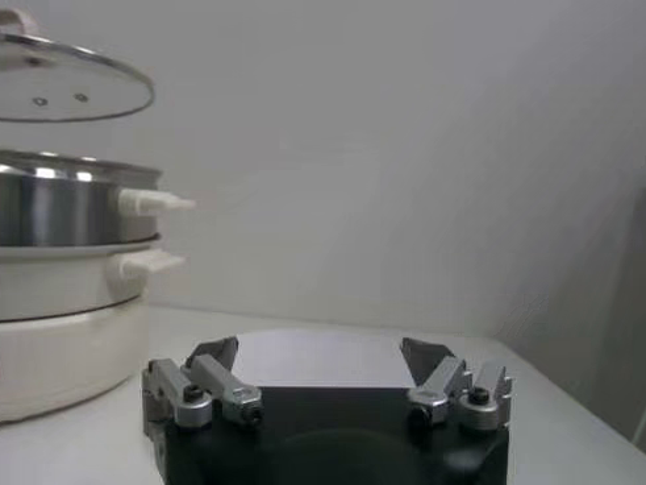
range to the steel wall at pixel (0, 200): 305 mm
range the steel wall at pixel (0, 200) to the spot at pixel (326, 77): 522 mm
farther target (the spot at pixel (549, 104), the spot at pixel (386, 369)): The spot at pixel (549, 104)
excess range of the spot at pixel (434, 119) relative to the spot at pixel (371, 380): 215 mm
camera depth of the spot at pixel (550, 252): 738 mm
